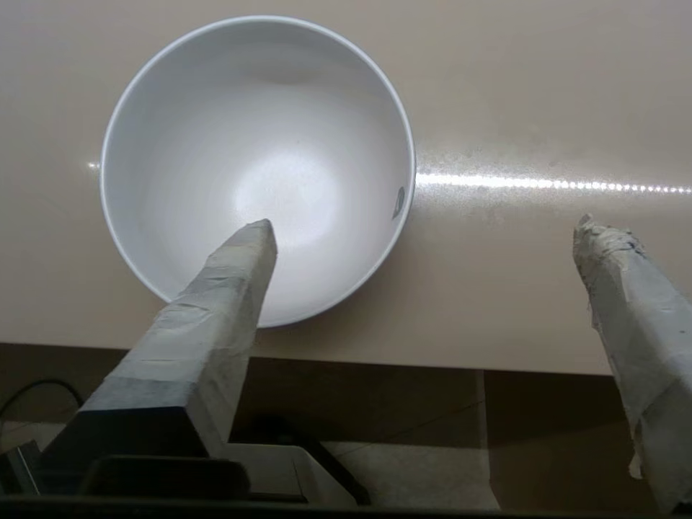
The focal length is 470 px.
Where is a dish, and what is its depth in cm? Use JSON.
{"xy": [252, 143], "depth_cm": 20.9}
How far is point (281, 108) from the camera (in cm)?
20.6
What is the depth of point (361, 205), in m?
0.206
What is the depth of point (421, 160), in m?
0.230
